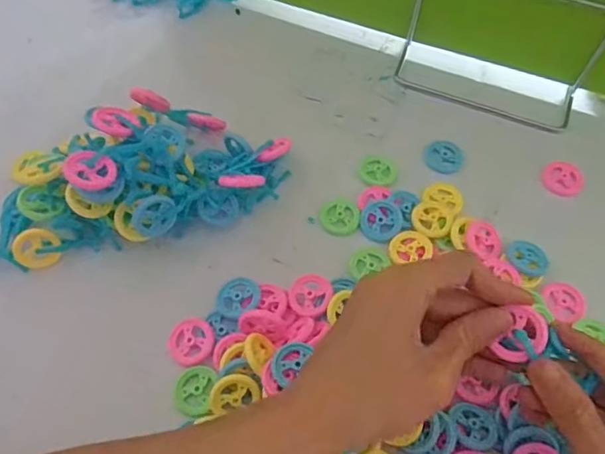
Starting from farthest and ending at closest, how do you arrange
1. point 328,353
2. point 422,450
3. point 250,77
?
point 250,77 > point 422,450 > point 328,353

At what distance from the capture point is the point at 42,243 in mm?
359

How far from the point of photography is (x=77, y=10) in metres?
0.492

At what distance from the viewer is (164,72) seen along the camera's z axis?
44.6 cm

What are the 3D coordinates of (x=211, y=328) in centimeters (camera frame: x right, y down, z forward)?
(-5.8, 6.5, 34.0)

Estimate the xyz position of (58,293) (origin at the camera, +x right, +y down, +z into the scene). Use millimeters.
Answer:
(-168, 45, 366)

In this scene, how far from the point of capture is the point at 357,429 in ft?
0.744

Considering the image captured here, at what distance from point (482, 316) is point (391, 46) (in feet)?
0.993

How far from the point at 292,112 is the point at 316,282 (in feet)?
0.529

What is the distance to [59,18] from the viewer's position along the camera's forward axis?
48.5 cm

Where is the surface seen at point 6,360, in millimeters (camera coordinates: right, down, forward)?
(-193, 87, 346)

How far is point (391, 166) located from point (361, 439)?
23.6 centimetres

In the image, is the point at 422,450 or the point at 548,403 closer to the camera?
the point at 548,403

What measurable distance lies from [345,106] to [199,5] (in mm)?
180

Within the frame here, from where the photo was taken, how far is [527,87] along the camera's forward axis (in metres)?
0.463

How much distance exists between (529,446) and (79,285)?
30.3 centimetres

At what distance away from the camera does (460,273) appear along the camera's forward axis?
0.256m

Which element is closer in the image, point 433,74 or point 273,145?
point 273,145

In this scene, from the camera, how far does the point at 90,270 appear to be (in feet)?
1.218

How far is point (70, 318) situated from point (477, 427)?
0.274 metres

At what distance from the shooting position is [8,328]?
1.161 feet

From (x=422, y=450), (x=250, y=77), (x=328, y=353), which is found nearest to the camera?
(x=328, y=353)

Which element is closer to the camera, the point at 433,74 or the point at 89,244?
the point at 89,244
